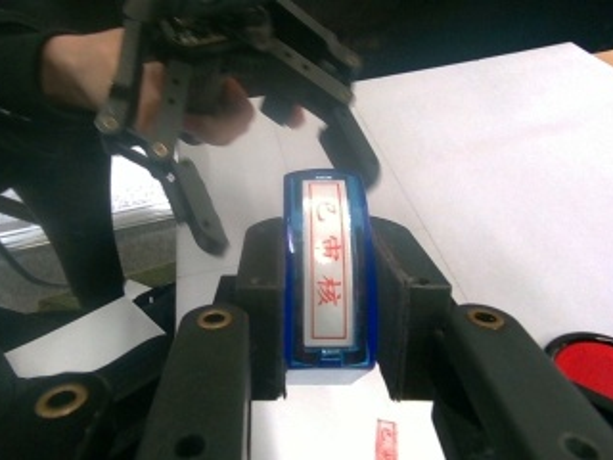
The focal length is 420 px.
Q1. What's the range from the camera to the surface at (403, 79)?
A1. Depth: 50.0 cm.

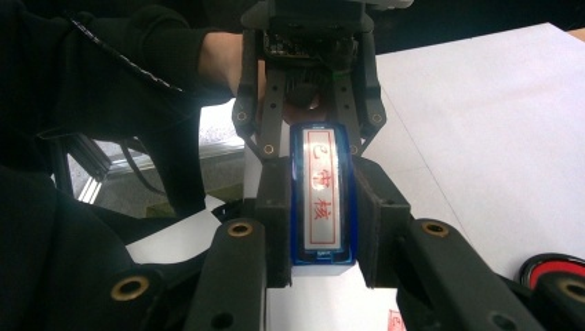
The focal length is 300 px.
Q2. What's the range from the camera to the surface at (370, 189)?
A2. Depth: 8.3 cm.

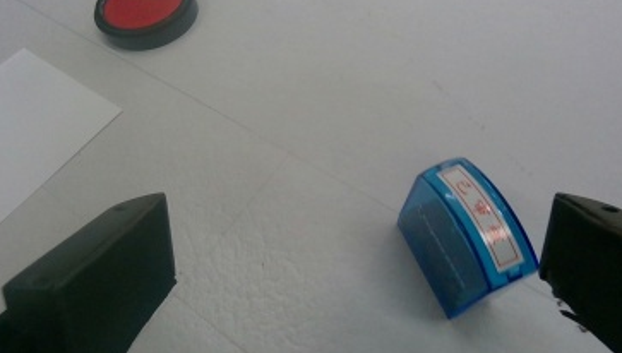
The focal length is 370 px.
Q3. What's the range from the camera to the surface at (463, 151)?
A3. Depth: 19.6 cm.

